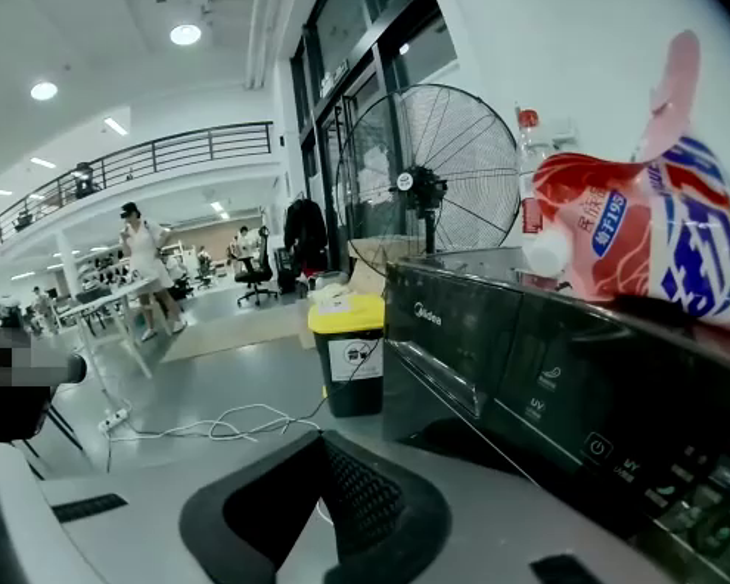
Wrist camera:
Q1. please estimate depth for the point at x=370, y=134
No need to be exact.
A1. 7ft

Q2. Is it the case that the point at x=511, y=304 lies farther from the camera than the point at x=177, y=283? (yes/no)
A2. no

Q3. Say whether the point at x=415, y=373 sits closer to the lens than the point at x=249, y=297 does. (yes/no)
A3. yes

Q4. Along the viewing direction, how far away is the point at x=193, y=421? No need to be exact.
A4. 3ft

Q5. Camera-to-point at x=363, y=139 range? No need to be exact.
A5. 7ft

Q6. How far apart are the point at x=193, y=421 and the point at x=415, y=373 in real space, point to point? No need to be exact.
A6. 5ft

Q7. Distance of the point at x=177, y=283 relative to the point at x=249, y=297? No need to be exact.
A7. 8ft

